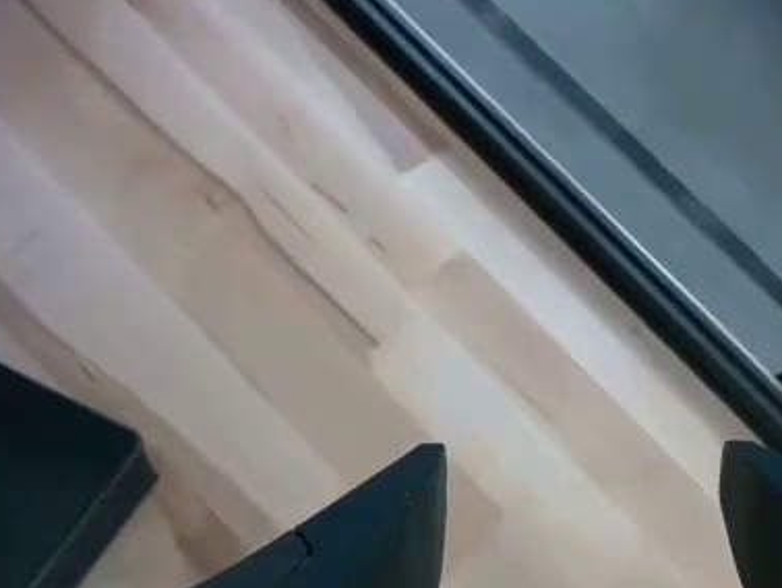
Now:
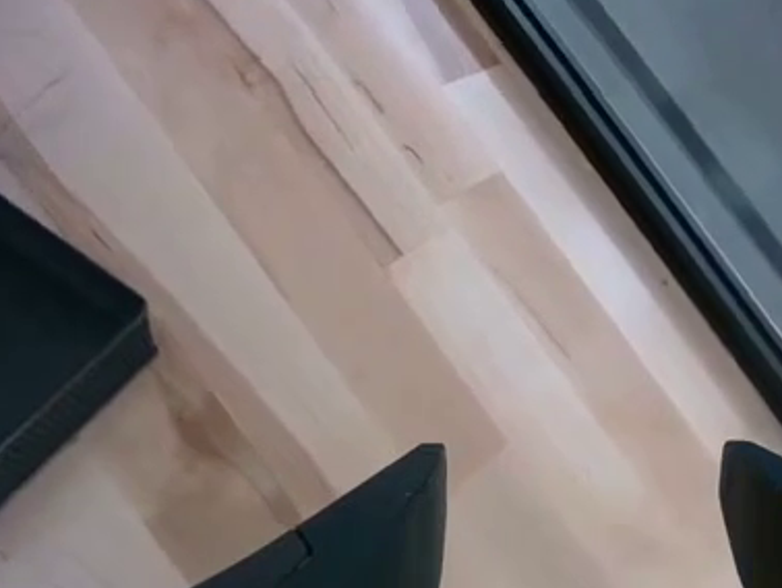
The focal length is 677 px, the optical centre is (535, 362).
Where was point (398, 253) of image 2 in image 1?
[374, 344]
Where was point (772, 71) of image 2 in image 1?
[727, 96]
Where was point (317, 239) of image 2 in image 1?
[295, 343]
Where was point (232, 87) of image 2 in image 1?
[199, 212]
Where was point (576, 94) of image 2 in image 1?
[526, 166]
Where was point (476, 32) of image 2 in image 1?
[424, 122]
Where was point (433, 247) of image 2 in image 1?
[408, 333]
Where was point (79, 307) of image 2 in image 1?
[75, 444]
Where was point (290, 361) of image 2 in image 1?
[283, 465]
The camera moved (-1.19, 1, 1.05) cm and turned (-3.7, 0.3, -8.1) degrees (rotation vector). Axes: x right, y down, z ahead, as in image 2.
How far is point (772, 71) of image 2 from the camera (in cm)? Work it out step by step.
Same point in image 1: (727, 96)
Lens distortion: small
With the camera's turn undone = (727, 96) rotated by (3.7, -0.3, 8.1) degrees = (768, 75)
Shift in x = 768 - 772 = -4 px, too small to triangulate
Estimated depth ≈ 190.9 cm
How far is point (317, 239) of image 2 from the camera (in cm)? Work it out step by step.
Same point in image 1: (295, 343)
Lens distortion: small
With the camera's turn undone = (295, 343) rotated by (3.7, -0.3, 8.1) degrees = (298, 265)
Shift in y = 265 - 239 = 26 px
Pixels from centre = 265 - 362 = -97 px
Depth = (focal length × move down - pixels from centre × move ahead) / shift = (677 × 1 - (-97) × 1.05) / 26 = (677 - (-101.85)) / 26 = 778.85 / 26 = 30.0 cm
